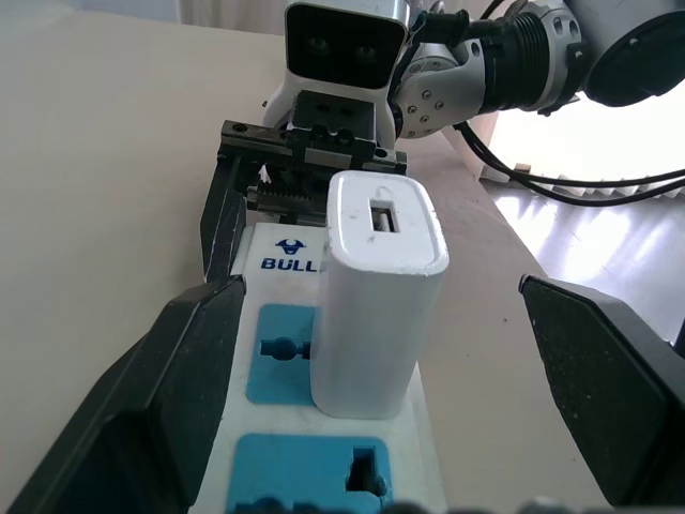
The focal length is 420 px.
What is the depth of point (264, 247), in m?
0.161
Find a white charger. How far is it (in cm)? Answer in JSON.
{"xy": [375, 290], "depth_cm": 8.5}
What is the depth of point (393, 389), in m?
0.104
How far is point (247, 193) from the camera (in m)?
0.201
